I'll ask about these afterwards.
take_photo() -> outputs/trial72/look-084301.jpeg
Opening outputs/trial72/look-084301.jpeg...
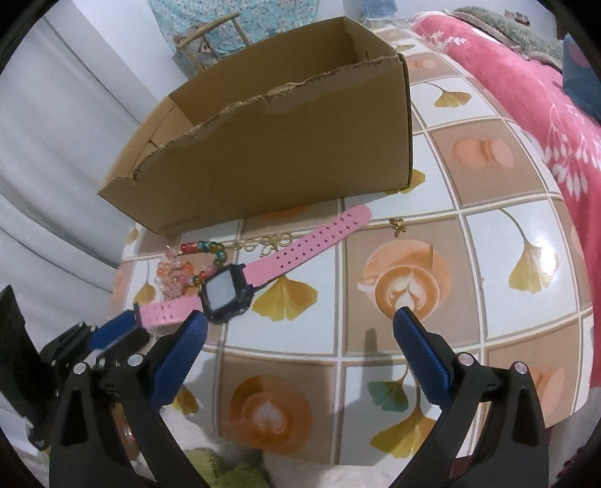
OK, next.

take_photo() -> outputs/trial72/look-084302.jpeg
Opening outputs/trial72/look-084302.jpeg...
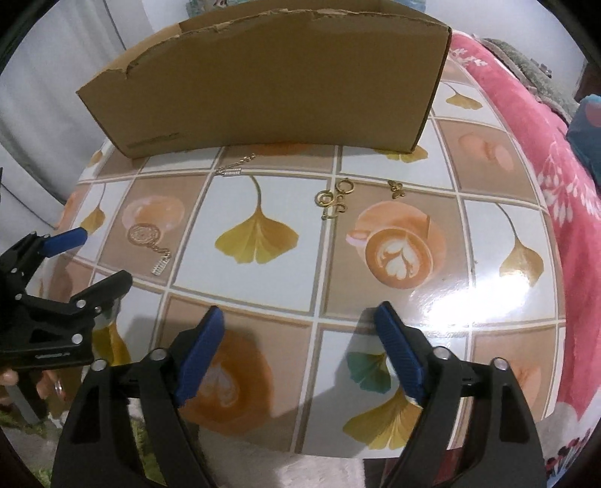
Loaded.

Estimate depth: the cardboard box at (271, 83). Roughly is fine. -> About 12 cm from the camera.
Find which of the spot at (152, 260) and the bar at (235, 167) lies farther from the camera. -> Probably the bar at (235, 167).
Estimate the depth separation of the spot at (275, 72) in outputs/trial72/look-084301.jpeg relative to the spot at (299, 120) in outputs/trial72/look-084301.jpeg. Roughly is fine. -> 14 cm behind.
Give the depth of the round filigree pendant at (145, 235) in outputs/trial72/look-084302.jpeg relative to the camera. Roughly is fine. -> The round filigree pendant at (145, 235) in outputs/trial72/look-084302.jpeg sits about 15 cm away.
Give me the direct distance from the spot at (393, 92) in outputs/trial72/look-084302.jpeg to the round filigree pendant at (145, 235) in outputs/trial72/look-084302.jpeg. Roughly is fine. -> Somewhere around 21 cm.
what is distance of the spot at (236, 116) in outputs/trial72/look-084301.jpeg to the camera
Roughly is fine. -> 12 cm.
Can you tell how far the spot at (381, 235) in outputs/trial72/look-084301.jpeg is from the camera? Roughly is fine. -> It's 17 cm away.
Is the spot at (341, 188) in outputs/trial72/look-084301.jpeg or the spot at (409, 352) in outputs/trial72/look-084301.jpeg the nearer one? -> The spot at (409, 352) in outputs/trial72/look-084301.jpeg, by the look of it.
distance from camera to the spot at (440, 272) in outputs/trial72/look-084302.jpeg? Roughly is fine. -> About 12 cm from the camera.
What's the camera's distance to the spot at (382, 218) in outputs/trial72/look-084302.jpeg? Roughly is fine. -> Estimated at 14 cm.
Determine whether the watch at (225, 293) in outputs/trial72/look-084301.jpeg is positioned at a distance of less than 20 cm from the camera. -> yes
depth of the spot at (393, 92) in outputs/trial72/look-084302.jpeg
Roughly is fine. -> Maybe 12 cm.
